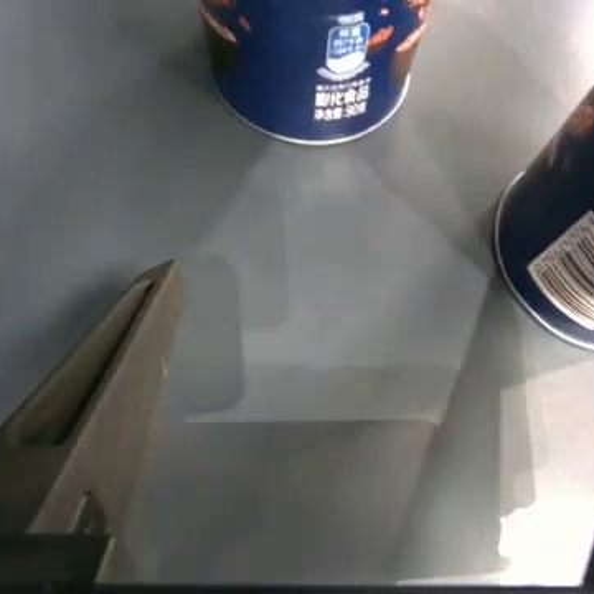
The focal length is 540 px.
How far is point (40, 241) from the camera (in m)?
0.157
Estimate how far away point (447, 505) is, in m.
0.143
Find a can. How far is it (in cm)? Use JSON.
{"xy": [312, 58], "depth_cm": 13.8}
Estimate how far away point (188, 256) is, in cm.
15.9
